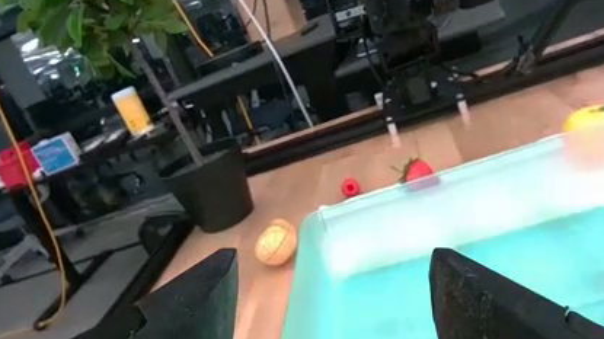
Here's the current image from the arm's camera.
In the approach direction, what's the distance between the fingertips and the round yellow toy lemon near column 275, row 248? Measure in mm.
Roughly 337 mm.
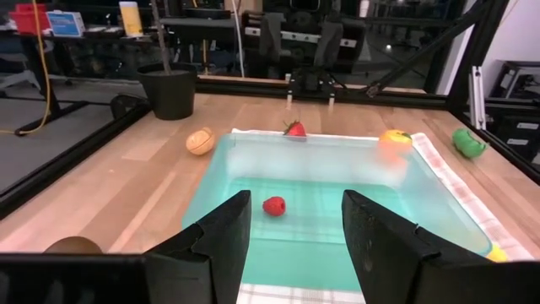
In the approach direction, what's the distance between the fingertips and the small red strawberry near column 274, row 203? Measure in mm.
Roughly 188 mm.
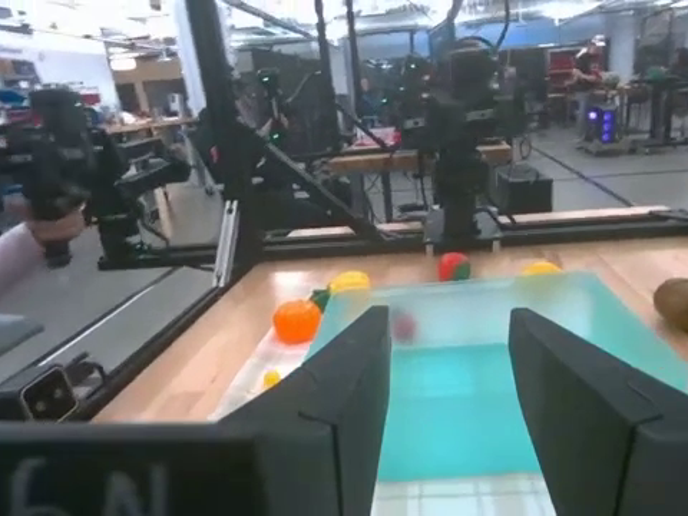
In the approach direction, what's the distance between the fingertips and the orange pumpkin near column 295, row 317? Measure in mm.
Roughly 345 mm.
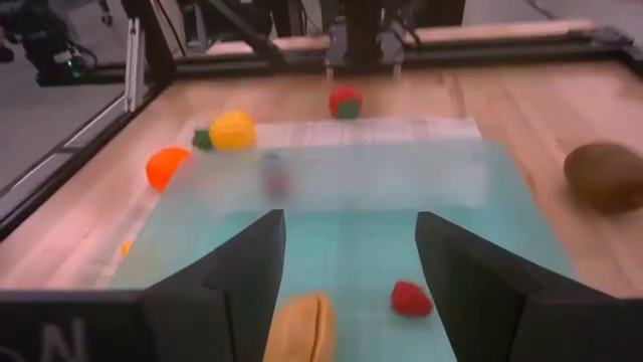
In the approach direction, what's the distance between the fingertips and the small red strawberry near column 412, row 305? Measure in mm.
Roughly 73 mm.
